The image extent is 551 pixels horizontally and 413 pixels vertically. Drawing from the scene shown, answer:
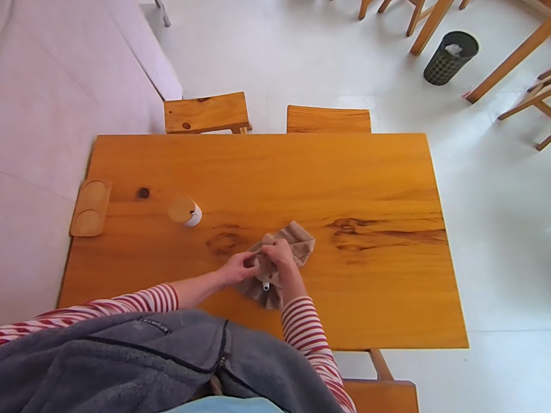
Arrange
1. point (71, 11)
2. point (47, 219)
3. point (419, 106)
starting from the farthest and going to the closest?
1. point (419, 106)
2. point (71, 11)
3. point (47, 219)

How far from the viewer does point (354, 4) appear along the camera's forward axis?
6.968 ft

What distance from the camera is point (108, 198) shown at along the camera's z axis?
2.733 feet

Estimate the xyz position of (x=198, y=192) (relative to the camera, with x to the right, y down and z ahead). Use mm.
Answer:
(-253, -46, 831)

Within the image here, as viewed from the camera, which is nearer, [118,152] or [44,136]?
[44,136]

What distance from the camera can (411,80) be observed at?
6.457 ft

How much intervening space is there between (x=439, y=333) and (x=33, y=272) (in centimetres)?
116.3

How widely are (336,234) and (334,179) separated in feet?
0.604

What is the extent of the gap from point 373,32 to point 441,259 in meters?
2.082

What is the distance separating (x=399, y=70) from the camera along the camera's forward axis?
197.8cm

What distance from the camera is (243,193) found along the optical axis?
84.2 cm

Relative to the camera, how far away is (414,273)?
768mm

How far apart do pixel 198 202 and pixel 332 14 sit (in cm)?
226.8

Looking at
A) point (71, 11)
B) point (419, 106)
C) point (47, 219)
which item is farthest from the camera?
point (419, 106)

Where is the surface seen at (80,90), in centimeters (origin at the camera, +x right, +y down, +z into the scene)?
(-67.7, -40.1, 87.8)

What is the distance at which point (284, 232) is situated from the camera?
0.801m

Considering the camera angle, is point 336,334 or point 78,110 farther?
point 78,110

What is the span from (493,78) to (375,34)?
938 mm

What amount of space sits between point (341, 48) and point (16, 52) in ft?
6.860

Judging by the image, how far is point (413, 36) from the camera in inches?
78.20

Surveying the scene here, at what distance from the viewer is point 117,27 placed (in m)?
1.109

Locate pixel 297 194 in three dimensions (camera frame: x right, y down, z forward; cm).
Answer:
(7.4, -3.9, 84.2)

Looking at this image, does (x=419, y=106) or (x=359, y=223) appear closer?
(x=359, y=223)
